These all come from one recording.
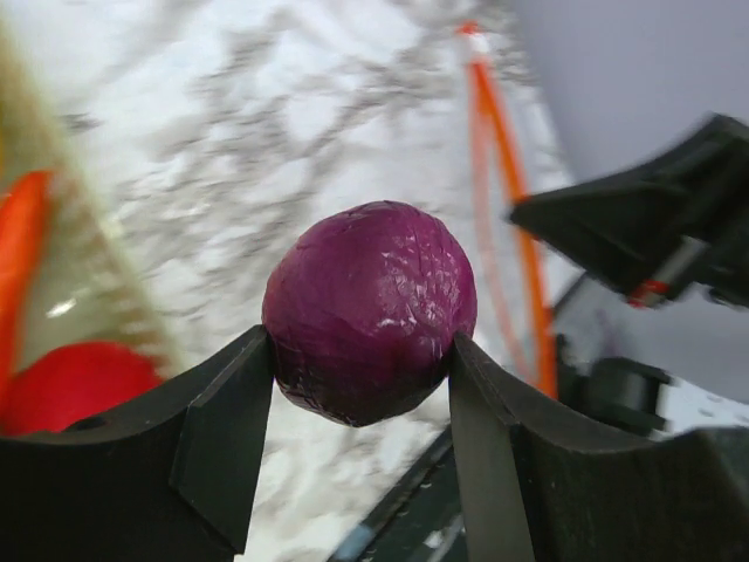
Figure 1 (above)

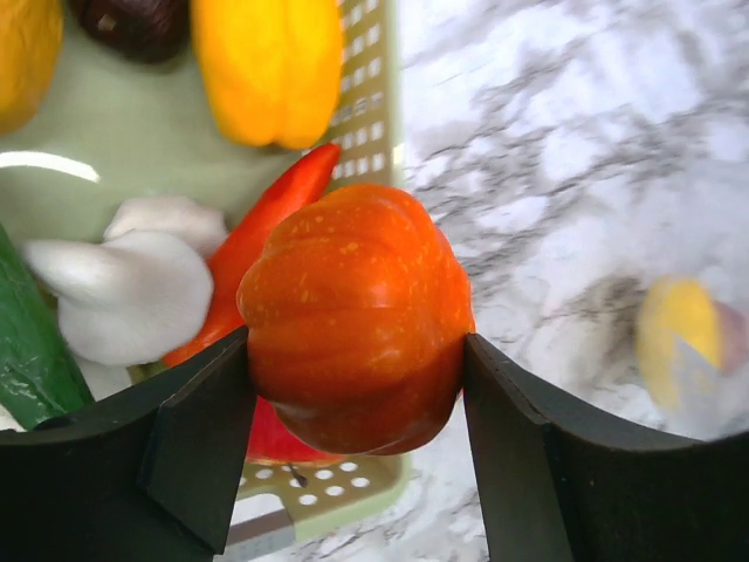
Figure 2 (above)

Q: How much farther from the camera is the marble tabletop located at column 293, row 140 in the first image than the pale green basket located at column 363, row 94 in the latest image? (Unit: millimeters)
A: 171 millimetres.
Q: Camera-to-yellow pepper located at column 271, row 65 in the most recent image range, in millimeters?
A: 200 millimetres.
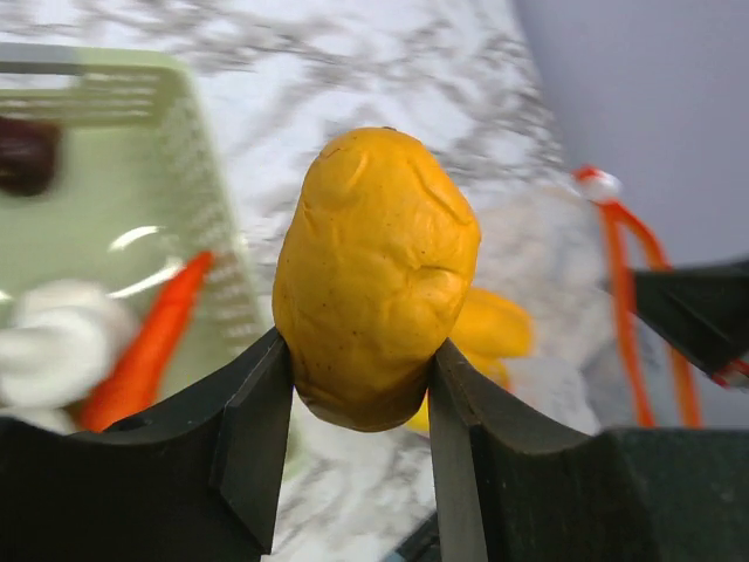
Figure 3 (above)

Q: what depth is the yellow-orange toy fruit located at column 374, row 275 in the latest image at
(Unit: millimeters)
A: 110 millimetres.
